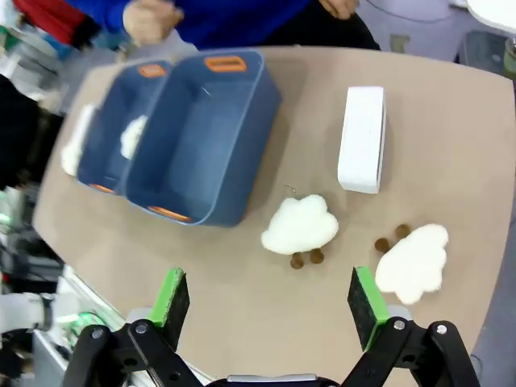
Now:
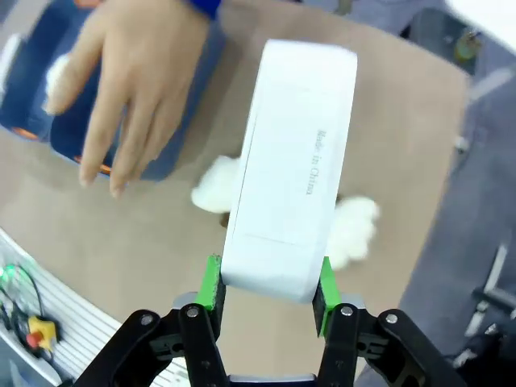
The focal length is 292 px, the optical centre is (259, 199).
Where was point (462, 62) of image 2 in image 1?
[515, 78]
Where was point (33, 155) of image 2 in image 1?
[111, 209]
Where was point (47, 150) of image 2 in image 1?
[125, 202]
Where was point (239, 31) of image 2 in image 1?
[293, 81]
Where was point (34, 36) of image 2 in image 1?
[106, 104]
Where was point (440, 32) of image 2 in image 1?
[487, 53]
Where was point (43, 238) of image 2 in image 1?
[119, 285]
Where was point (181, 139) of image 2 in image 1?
[249, 186]
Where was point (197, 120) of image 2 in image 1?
[264, 168]
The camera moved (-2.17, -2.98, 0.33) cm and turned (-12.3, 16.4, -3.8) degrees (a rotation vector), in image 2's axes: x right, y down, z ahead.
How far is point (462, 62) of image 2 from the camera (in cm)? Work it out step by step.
Same point in image 1: (515, 78)
Lens distortion: too large to triangulate
Depth by eye ≈ 78.4 cm
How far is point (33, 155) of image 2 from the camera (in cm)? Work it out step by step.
Same point in image 1: (111, 209)
Lens distortion: too large to triangulate
Depth by eye ≈ 47.0 cm
